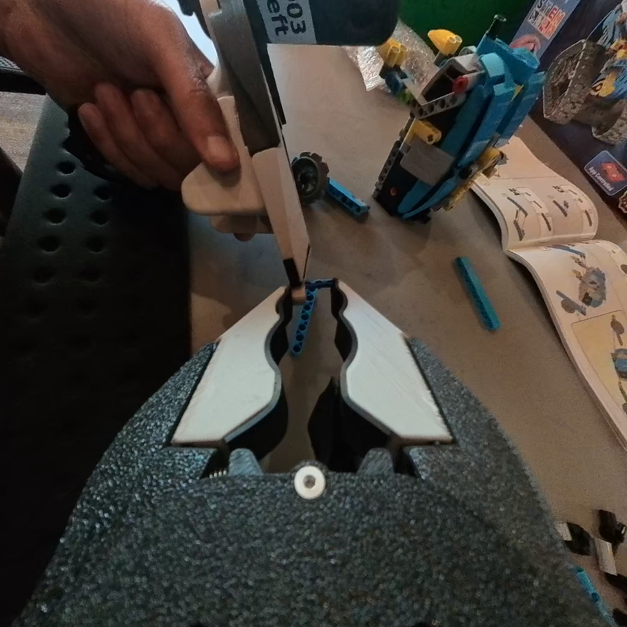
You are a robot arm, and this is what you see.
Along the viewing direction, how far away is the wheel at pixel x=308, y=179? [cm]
Its depth is about 22.7 cm.

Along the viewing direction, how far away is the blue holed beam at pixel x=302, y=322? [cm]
Its depth is about 18.6 cm.

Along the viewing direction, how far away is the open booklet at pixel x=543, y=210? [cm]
Its depth is about 27.6 cm.

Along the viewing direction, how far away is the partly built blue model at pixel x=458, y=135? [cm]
Its depth is about 17.9 cm.

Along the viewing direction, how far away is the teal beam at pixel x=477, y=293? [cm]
Its depth is about 23.1 cm.

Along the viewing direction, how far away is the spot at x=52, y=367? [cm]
Its depth is about 13.5 cm.

